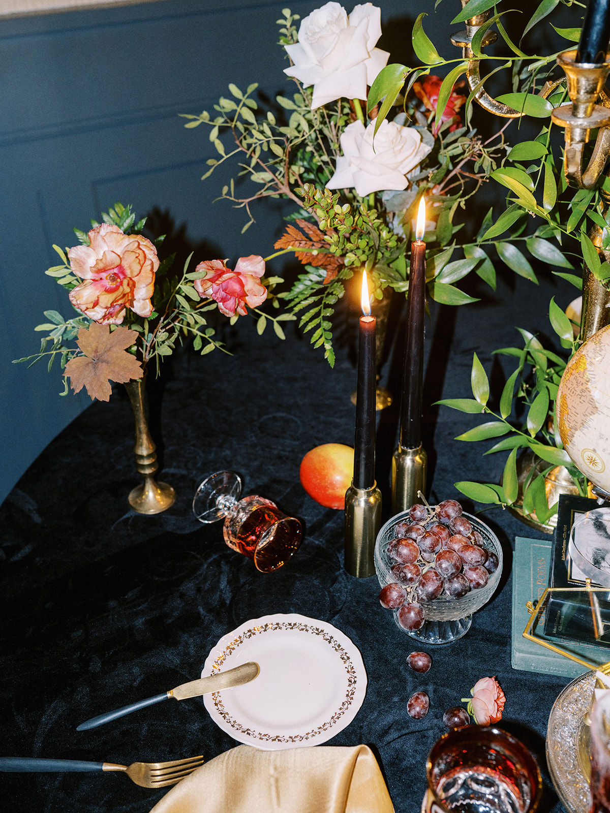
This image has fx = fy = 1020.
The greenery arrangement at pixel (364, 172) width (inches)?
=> I'd say 16.8 inches.
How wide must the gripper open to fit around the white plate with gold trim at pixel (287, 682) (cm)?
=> 16.6 centimeters
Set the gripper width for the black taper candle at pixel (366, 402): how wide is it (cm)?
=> That'd be about 1.8 centimeters.
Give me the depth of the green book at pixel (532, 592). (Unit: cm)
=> It's about 111.9 centimeters away.
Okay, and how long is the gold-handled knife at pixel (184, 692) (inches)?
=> Approximately 7.6 inches.
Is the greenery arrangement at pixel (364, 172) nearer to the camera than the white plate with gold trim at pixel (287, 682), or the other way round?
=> The white plate with gold trim is in front.
